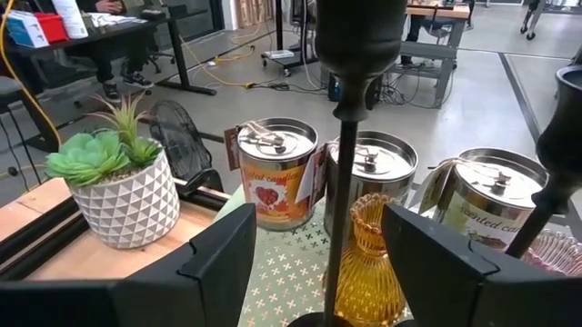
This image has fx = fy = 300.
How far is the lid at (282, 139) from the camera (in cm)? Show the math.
Physical size ≈ 7.5 cm
Endpoints: (237, 139), (316, 139)
Apparent size = 316 − 237 = 79 px
Distance = focal length × physical size / apparent size = 300 × 7.5 / 79 = 28.5 cm
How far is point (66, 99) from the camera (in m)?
2.808
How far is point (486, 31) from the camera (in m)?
5.148
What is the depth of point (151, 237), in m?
0.457
